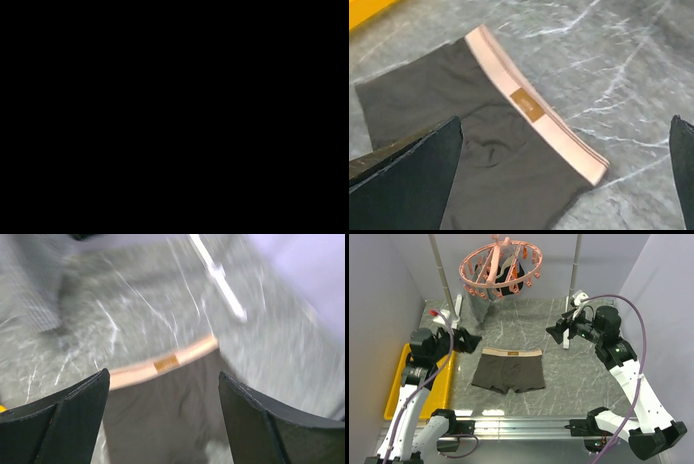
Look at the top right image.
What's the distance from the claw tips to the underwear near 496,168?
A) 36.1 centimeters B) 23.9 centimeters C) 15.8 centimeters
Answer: A
